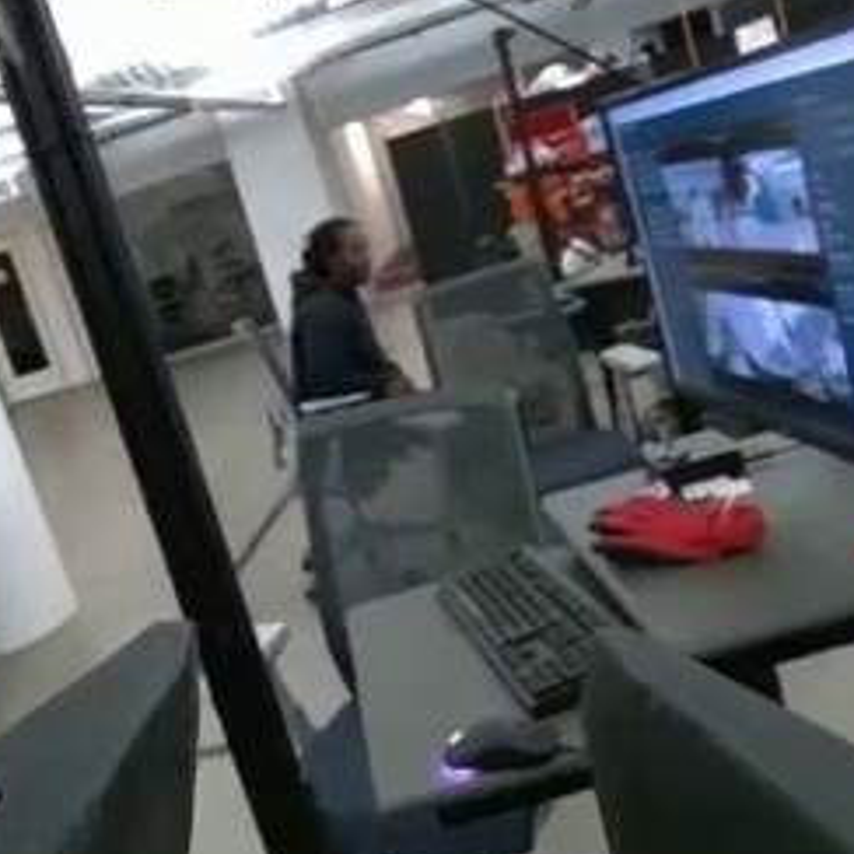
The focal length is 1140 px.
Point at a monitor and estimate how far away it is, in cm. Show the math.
Location: (771, 145)
Endpoints: (750, 56), (839, 452)
Size in the image = sqrt((839 - 750)^2 + (452 - 56)^2) = 406 px
Physical size ≈ 40.8 cm
Distance from the camera = focal length * physical size / size in the image = 1140 * 40.8 / 406 = 114.6 cm
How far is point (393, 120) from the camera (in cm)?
542.1
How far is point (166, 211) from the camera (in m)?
5.528
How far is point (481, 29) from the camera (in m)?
5.420
